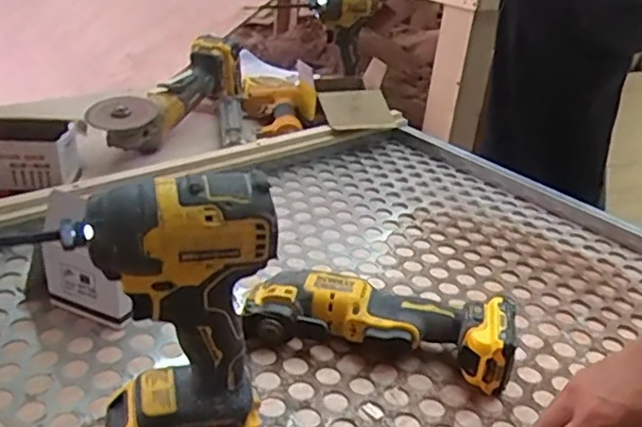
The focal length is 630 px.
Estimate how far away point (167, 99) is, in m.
1.060
